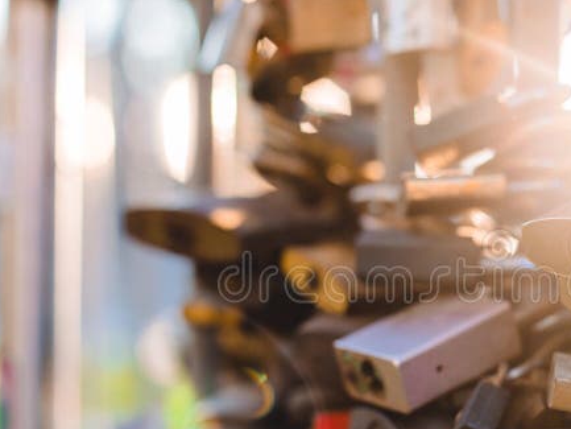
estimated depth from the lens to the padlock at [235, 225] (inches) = 14.6
